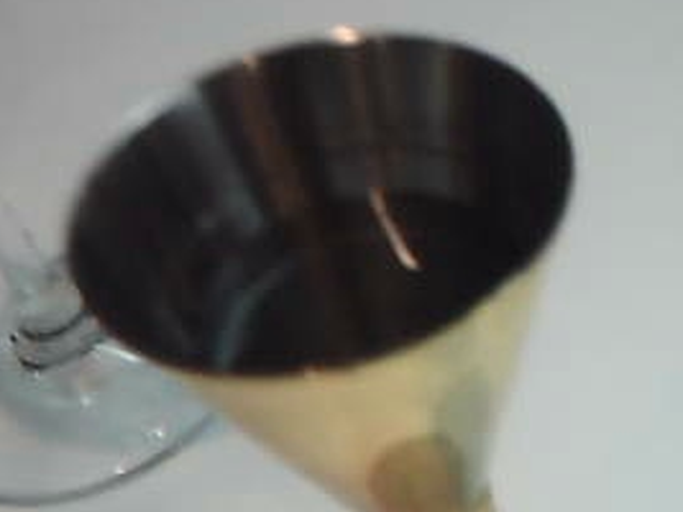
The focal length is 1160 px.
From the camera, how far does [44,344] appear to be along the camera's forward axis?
26.4 centimetres

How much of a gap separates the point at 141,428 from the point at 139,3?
0.173 m

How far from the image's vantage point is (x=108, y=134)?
339mm

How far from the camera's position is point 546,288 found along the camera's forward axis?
259mm

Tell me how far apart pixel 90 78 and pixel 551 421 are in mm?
190

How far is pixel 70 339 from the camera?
0.859 feet

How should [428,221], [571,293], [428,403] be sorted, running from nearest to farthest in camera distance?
[428,403] → [428,221] → [571,293]

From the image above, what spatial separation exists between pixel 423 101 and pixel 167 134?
0.079ft

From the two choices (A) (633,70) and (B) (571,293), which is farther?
(A) (633,70)

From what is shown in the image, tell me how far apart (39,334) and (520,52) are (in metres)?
0.148

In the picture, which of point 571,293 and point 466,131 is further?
point 571,293

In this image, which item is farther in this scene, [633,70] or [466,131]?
[633,70]

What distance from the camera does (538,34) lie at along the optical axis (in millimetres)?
329

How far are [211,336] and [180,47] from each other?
0.260 m

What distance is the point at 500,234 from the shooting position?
0.113 metres

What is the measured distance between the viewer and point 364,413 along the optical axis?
0.312ft

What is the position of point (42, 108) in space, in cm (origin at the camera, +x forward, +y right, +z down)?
(35.4, -8.2, -4.0)

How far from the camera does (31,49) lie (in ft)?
1.240

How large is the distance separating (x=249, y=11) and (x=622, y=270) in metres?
0.161

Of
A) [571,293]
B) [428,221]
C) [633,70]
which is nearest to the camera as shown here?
[428,221]

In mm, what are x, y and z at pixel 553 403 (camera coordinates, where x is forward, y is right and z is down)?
(235, 43, 30)

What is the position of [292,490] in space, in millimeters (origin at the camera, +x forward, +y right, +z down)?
(235, -10, 47)

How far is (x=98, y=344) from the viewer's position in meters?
0.262
